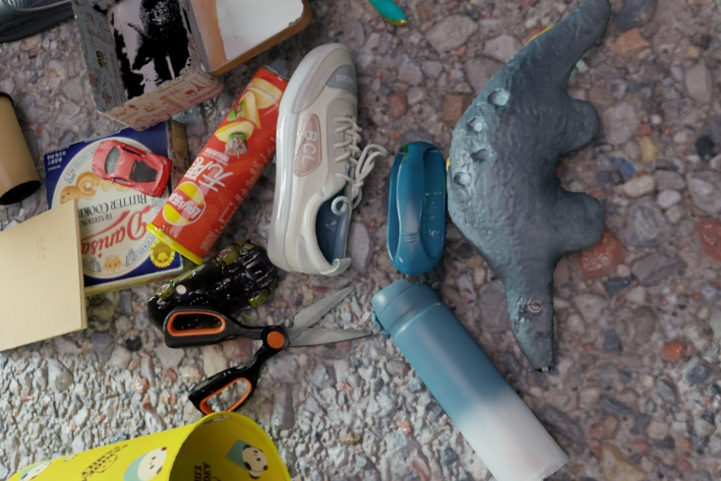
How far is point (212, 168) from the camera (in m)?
0.92
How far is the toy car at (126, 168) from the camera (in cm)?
101.9
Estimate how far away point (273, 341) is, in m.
0.94
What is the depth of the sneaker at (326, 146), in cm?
91.6
